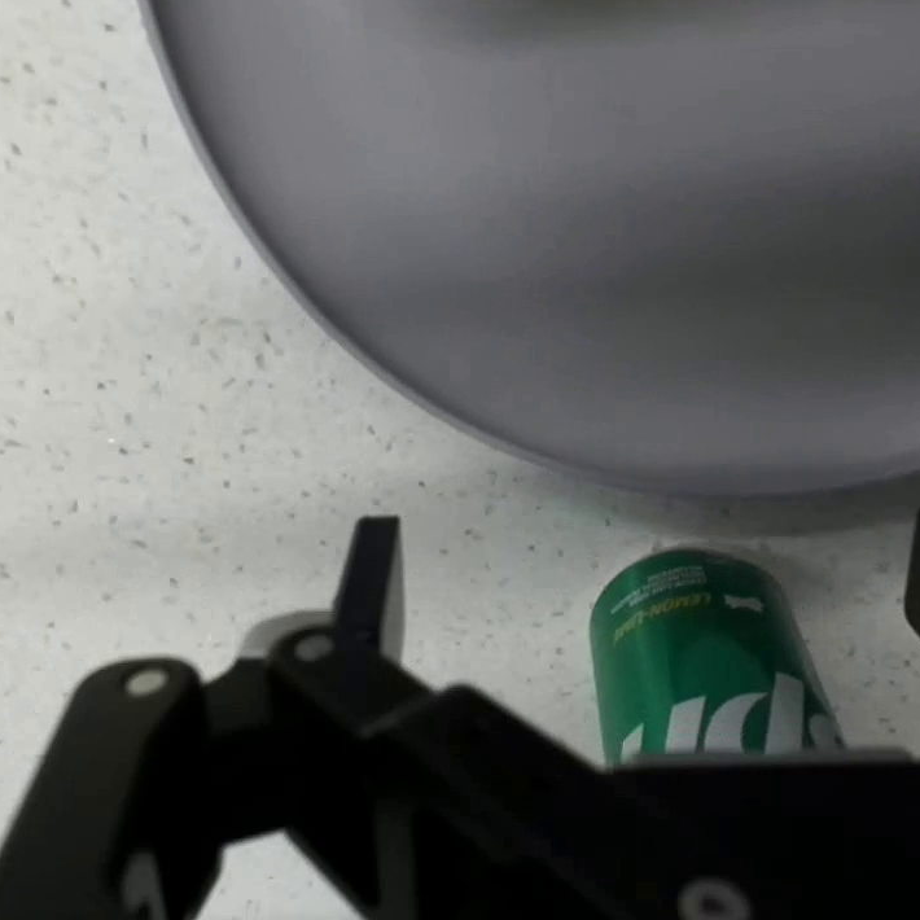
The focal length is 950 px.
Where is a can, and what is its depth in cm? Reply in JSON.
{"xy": [704, 671], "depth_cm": 21.9}
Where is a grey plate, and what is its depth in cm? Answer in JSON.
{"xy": [749, 241], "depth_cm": 22.1}
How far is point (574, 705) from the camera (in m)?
0.297
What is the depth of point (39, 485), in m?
0.261
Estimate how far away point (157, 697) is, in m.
0.103
